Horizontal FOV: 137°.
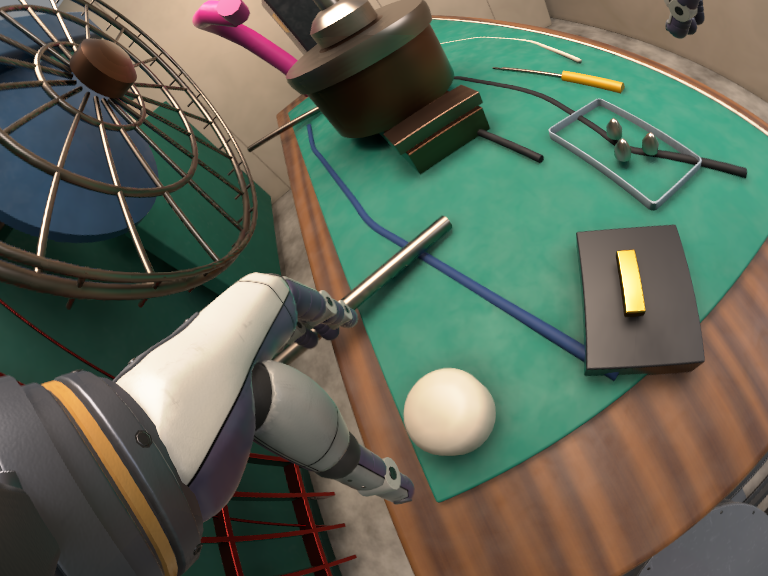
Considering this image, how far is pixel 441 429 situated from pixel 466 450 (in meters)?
0.039

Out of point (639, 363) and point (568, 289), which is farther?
point (568, 289)

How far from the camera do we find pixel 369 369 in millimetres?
426

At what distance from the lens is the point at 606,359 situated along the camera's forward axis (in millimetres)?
248

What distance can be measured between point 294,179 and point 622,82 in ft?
2.683

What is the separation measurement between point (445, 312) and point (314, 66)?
482mm

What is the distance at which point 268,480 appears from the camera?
97.1 cm

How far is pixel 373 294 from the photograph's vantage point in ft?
1.464

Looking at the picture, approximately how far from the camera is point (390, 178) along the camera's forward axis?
583 millimetres

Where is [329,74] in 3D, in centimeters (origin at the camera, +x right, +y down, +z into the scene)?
(-9.4, -37.0, 46.9)

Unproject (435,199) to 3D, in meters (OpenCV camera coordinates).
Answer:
(0.082, -0.142, 0.498)

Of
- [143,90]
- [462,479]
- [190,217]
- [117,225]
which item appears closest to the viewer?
[462,479]

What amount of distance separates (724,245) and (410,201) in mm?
479

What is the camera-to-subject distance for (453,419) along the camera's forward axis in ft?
0.898

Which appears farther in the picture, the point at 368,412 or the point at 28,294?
the point at 28,294

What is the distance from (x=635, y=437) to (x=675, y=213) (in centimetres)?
27.6

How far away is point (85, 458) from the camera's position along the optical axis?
0.110 ft

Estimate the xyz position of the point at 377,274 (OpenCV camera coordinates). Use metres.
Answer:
(-0.009, -0.018, 0.437)

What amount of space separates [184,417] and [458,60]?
0.954 m

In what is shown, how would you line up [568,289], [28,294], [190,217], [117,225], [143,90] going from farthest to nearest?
[143,90], [190,217], [28,294], [117,225], [568,289]

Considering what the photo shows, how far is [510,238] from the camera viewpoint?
0.397m

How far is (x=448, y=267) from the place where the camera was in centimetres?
42.1

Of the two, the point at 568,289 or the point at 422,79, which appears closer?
the point at 568,289
